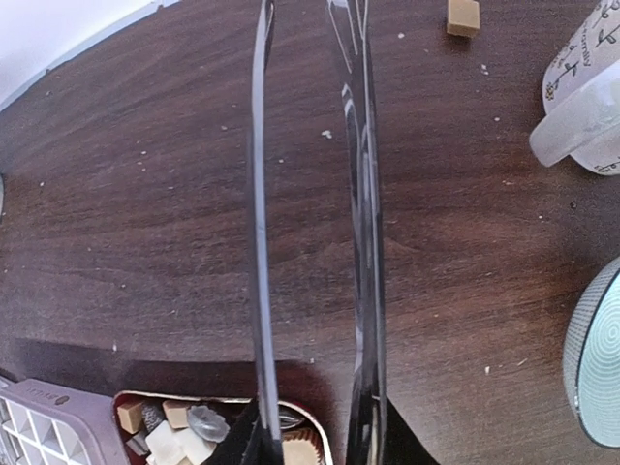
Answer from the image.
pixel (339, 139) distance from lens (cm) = 19.2
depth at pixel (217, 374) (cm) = 19.8
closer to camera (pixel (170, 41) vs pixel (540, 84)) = pixel (540, 84)
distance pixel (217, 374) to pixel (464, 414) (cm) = 16.1
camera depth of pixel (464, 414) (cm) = 16.7
